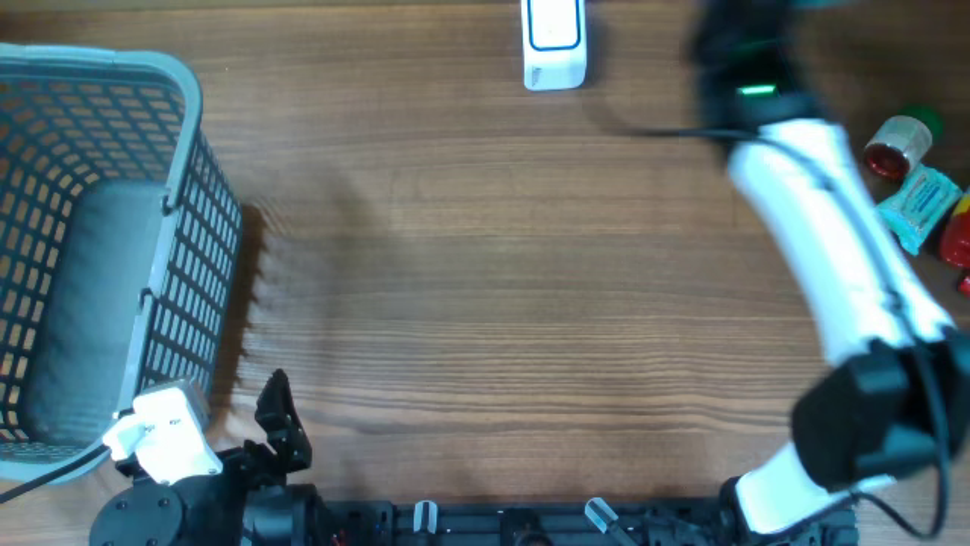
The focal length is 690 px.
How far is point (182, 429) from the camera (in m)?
0.619
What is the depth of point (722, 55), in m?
0.533
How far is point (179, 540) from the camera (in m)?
0.427
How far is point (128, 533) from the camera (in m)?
0.425
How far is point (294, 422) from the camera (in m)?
0.600
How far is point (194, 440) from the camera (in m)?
0.550
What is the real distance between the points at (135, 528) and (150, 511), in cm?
1.2
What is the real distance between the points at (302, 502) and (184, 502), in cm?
27.5
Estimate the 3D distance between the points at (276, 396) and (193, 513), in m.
0.137
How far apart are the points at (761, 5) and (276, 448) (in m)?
0.496
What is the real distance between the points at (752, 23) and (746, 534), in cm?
47.5
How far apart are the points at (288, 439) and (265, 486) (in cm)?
4.5
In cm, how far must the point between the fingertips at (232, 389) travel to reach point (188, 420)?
4.9
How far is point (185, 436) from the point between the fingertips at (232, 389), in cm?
5.7
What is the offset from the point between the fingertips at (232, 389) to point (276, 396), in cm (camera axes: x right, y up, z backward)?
5.6, 0.3, 5.4
